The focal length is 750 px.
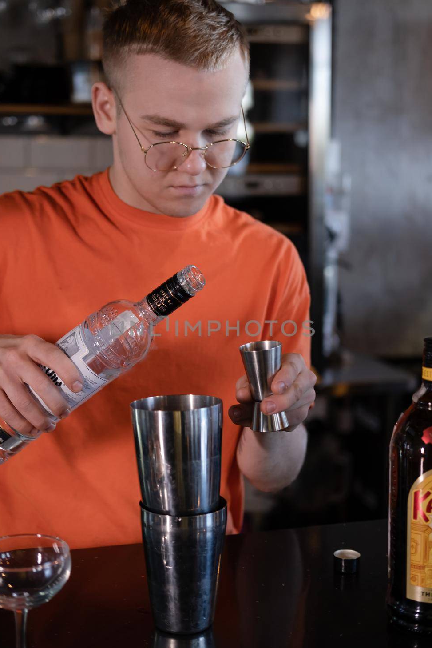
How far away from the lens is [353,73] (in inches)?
138

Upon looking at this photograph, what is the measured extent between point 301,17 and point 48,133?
45.7 inches

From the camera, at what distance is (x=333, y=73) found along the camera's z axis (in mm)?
3490

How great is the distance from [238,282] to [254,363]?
1.64ft

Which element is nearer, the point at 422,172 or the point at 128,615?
the point at 128,615

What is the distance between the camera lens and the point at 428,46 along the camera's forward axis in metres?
3.59

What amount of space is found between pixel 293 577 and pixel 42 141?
103 inches

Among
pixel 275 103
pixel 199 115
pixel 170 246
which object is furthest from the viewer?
pixel 275 103

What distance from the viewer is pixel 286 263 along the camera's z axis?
1.43 meters

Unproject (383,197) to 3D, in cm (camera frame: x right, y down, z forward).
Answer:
(82, -62, 365)

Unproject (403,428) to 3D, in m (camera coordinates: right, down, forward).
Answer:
(0.21, 0.12, 0.85)

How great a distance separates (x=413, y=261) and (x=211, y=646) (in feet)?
10.4

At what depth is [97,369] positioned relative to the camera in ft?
3.21

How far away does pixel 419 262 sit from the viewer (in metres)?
3.74

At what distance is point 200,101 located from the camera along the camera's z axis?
3.73 feet

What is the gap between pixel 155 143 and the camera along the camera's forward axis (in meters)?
1.17

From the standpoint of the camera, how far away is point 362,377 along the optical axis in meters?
2.95

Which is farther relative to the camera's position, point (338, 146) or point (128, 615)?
point (338, 146)

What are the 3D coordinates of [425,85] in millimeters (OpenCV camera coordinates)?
(1008, -1150, 3616)

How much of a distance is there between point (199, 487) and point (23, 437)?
1.11ft

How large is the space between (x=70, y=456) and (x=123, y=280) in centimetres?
32

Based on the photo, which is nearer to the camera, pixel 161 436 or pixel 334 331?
pixel 161 436

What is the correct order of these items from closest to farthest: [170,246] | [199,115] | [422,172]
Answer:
[199,115] → [170,246] → [422,172]
